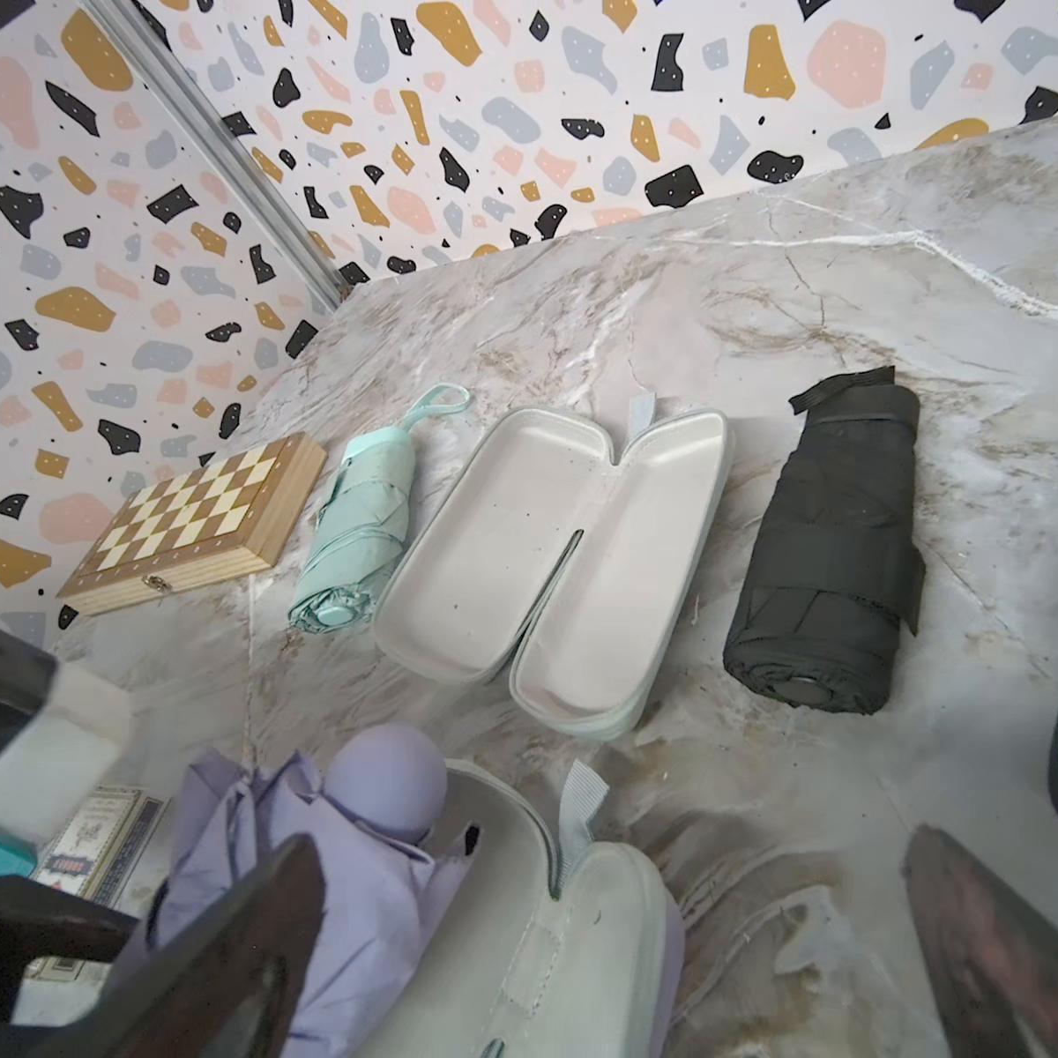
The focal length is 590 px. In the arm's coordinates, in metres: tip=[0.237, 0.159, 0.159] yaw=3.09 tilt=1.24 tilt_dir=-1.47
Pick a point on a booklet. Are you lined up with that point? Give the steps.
Booklet: at (100, 843)
Where the gripper would land if lowered vertically: (799, 995)
Gap right in the image ≈ -0.378 m
Gap up in the image ≈ 0.077 m
Image right, in the arm's axes = (cos(yaw), sin(yaw)) = (cos(3.09), sin(3.09)) = (-0.999, 0.052)
Image up, in the arm's axes = (-sin(yaw), cos(yaw)) = (-0.052, -0.999)
Move = gap right · image right + gap up · image up = -0.378 · (-0.999, 0.052) + 0.077 · (-0.052, -0.999) = (0.374, -0.097) m
New position = tip + move = (0.237, 0.159) + (0.374, -0.097) = (0.611, 0.062) m
Distance to move = √(0.374² + (-0.097)²) = 0.386 m
Lined up (within 0.02 m)? 0.386 ≥ 0.02, so no
